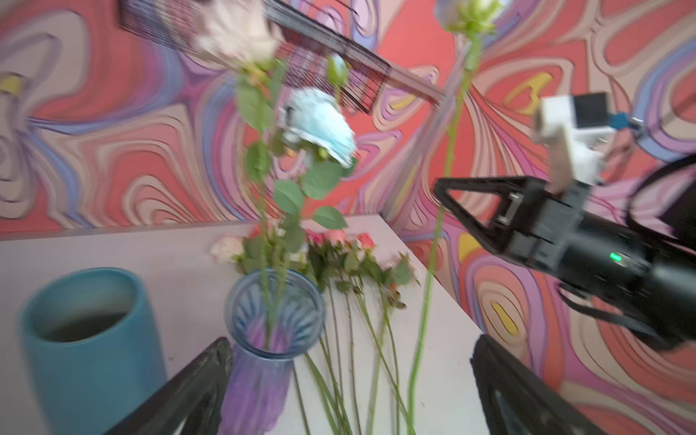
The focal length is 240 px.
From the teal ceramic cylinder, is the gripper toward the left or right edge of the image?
right
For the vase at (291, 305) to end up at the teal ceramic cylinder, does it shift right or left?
left
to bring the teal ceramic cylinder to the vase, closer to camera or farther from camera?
farther
